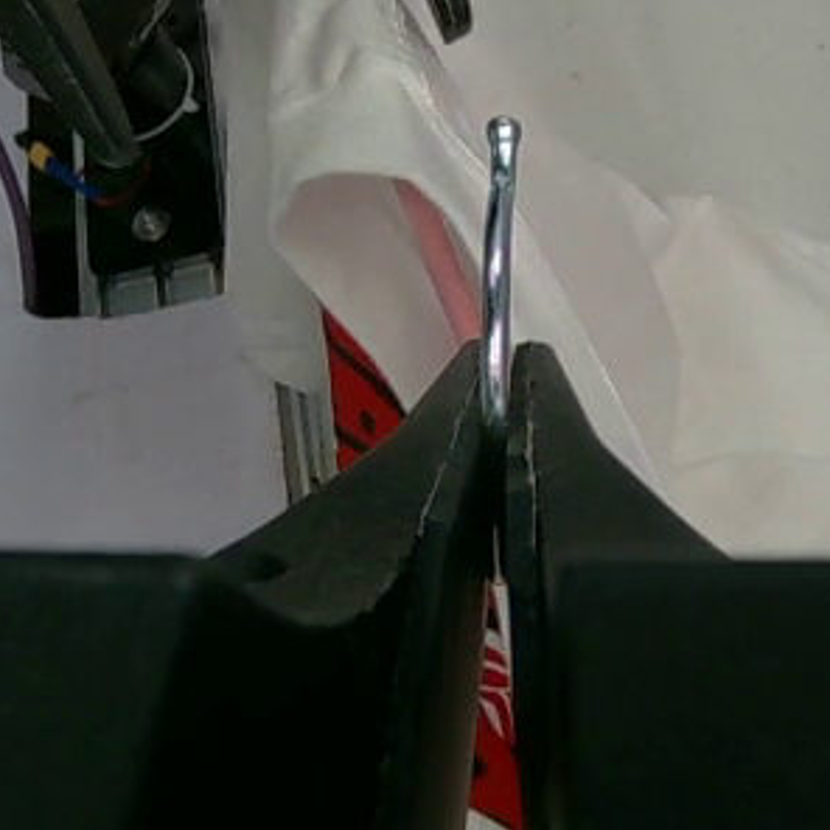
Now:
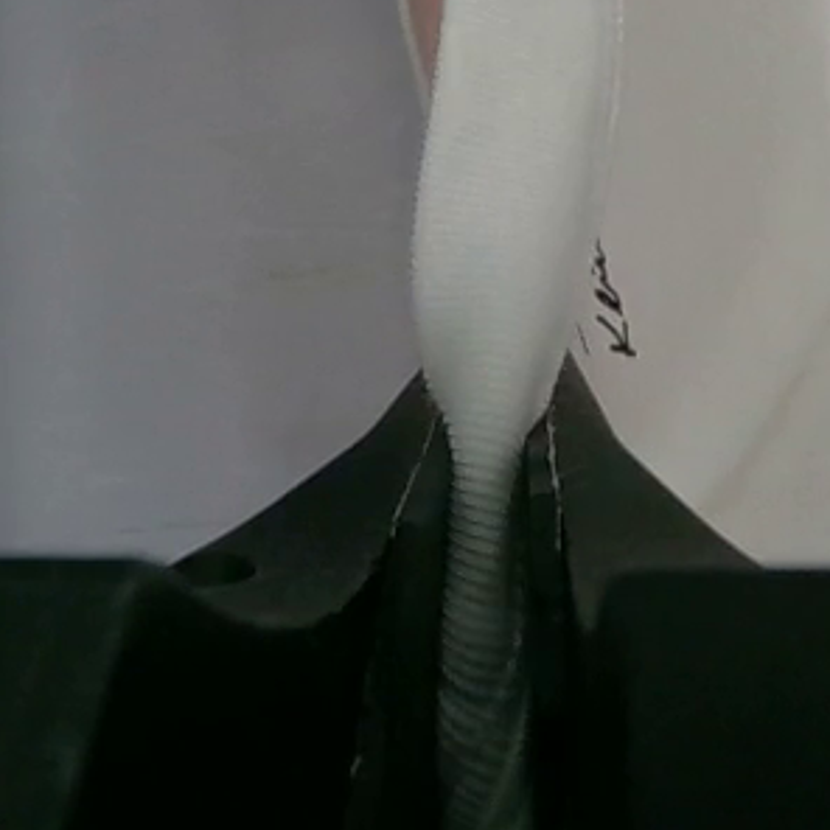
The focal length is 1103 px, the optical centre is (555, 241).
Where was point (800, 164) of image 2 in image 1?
hidden
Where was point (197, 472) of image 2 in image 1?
out of view
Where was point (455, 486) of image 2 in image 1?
on the gripper
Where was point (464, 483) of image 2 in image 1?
on the gripper
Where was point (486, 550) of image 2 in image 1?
moved
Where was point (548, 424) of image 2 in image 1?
on the gripper
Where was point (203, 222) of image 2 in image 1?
hidden
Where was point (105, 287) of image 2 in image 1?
out of view
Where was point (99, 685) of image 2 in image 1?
on the gripper
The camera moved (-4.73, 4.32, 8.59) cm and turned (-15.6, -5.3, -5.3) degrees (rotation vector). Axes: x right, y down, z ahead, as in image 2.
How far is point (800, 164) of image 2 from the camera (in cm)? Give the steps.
Match in image 1: hidden, so can't triangulate
Depth ≈ 40.8 cm
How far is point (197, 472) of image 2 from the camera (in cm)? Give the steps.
Match in image 1: out of view, so can't triangulate
Depth ≈ 42.9 cm
